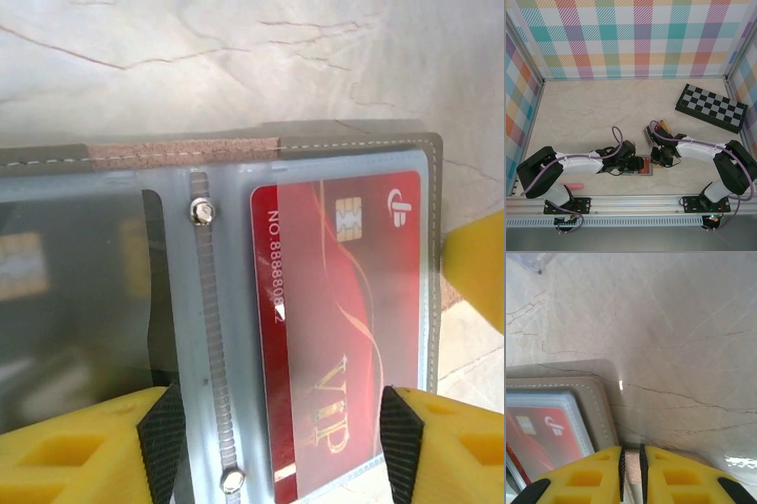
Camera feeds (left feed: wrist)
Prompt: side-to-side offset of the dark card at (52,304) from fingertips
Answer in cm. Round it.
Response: 4 cm left.

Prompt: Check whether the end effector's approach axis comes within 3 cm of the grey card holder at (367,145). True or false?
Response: False.

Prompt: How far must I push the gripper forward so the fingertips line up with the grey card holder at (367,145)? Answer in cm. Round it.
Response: Approx. 6 cm.

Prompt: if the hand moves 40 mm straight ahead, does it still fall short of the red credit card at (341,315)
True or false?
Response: False.

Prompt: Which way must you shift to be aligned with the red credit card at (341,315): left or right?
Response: Right.

